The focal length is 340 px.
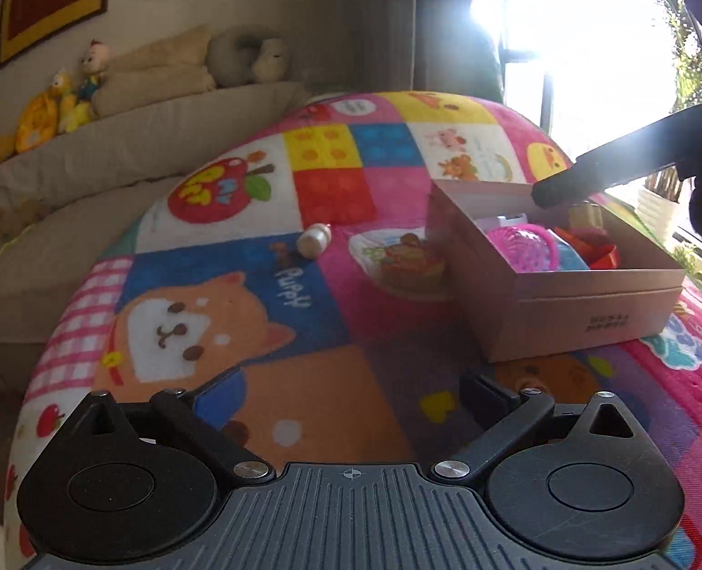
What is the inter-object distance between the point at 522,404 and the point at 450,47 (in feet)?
3.893

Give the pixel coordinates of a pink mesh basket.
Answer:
[523,249]

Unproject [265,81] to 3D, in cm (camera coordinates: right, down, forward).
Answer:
(-29.9, -71.8, 102.5)

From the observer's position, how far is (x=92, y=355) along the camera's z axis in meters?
0.209

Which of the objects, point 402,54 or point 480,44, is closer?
point 402,54

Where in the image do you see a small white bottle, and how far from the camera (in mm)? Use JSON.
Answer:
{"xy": [314, 239], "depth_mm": 325}

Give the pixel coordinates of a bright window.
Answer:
(578, 42)

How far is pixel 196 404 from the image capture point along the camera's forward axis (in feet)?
0.311

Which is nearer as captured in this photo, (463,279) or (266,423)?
(266,423)

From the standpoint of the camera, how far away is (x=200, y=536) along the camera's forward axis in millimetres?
41

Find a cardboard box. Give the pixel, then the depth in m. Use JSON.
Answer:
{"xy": [582, 302], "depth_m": 0.186}

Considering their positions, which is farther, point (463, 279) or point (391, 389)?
point (463, 279)

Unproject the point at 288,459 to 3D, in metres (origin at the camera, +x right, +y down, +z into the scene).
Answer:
(-0.032, 0.090, 0.158)

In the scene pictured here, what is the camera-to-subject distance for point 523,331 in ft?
0.640

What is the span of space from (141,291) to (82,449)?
0.269 metres

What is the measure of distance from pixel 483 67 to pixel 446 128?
1.102 metres

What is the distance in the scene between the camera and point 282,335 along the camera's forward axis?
24.2 centimetres

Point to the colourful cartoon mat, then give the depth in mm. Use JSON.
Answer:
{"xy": [332, 179], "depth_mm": 430}

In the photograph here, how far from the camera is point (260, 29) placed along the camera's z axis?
984 mm

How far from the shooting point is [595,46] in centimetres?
148.3

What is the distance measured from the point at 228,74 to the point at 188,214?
912 millimetres

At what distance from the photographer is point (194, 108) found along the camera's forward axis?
3.088ft
